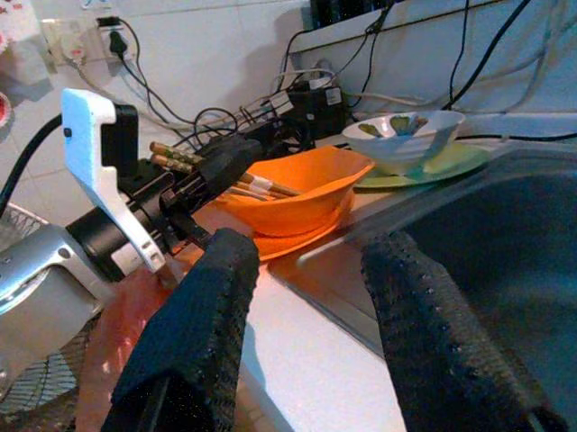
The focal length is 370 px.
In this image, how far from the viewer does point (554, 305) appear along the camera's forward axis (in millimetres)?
443

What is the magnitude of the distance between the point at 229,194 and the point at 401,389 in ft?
0.865

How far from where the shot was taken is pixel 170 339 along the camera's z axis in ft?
0.205

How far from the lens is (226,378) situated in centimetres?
6.7

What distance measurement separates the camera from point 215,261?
8.3cm

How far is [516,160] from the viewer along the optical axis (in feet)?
1.559

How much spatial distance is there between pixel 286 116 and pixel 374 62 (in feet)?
0.760

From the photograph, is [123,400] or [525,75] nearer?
[123,400]

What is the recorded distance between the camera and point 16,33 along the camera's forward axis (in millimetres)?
691

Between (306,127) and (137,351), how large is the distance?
0.810 metres

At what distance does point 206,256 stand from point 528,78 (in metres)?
0.597

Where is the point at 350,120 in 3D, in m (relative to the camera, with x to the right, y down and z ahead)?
(0.153, -0.218, 0.863)

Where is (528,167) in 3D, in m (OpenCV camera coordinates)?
(0.304, -0.055, 0.450)

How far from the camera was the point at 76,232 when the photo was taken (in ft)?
0.730

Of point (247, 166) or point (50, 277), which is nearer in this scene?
point (50, 277)

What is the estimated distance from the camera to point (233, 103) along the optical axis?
37.72 inches

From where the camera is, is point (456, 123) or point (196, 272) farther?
point (456, 123)

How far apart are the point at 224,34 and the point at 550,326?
0.887 meters

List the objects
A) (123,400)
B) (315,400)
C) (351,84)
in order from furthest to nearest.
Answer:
(351,84) > (315,400) > (123,400)

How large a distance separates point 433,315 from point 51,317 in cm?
21.1

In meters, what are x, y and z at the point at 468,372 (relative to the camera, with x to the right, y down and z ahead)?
(0.030, 0.026, 0.058)

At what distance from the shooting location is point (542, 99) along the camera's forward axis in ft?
1.682

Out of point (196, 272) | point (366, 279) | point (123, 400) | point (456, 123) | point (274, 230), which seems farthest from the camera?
point (456, 123)
